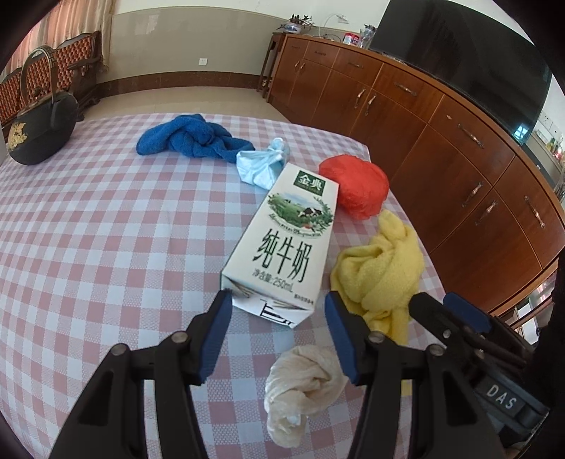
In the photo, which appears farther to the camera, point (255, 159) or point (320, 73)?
point (320, 73)

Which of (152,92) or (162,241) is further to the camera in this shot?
(152,92)

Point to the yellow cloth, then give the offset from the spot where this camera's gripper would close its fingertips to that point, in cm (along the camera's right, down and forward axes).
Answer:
(381, 272), offset (6.6, -1.5, -0.8)

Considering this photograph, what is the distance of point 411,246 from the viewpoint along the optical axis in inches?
5.08

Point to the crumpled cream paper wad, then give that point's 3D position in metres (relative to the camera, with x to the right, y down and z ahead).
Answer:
(303,384), at (0.013, 0.070, 0.087)

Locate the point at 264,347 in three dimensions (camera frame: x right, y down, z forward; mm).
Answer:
(-7, 67, 123)

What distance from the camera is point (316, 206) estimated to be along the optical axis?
6.23 inches

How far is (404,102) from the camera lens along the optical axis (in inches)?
27.56

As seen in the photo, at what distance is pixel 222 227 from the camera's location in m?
0.17

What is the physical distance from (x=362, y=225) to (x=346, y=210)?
24mm

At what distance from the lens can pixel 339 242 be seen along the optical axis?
0.640 ft

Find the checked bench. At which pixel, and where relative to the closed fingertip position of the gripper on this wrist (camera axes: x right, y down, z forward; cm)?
[106,229], offset (-14.4, -4.4, 1.0)

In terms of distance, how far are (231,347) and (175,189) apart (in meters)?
0.15

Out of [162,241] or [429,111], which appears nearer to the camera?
[162,241]

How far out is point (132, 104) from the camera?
130.2 centimetres

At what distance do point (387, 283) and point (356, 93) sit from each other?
1.22 m

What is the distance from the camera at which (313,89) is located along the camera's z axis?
3.982ft

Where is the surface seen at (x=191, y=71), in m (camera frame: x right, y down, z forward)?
(-0.891, -1.772, 1.620)

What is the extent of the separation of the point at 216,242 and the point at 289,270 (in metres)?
0.07

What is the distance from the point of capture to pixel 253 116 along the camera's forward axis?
1.49m

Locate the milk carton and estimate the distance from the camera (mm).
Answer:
[286, 243], 129 mm
